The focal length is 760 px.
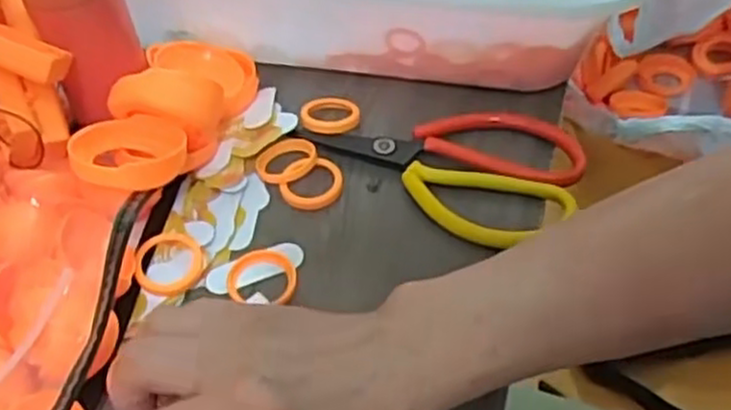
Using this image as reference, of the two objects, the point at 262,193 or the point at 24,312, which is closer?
the point at 24,312

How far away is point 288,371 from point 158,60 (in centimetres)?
25.7

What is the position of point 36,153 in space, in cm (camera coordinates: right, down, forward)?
(-17.4, -2.8, 39.3)

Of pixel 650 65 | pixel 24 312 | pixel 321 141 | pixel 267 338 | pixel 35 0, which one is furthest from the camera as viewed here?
pixel 650 65

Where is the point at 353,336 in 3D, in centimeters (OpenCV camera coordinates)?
(-0.5, 5.1, 29.3)

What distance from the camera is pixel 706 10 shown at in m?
0.667

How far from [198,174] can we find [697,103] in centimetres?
62.0

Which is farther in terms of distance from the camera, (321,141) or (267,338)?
(321,141)

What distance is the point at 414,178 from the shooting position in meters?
0.417

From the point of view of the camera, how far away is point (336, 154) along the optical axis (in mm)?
437

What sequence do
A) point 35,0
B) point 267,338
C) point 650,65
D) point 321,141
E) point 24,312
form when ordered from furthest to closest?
point 650,65, point 321,141, point 35,0, point 24,312, point 267,338

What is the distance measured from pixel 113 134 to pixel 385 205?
0.152 m

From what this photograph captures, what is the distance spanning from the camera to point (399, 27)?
1.411 ft

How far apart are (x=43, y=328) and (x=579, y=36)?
1.004 feet

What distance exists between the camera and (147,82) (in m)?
0.393

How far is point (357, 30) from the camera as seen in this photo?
43.7 centimetres

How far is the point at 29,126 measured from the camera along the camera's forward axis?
0.383 metres

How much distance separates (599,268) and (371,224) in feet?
0.460

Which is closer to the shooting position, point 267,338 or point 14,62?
point 267,338

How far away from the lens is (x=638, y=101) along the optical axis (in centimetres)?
83.4

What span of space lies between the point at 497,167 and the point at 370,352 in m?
0.167

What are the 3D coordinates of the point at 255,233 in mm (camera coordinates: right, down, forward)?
(-59, 16, 405)

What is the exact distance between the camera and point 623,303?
0.301 metres
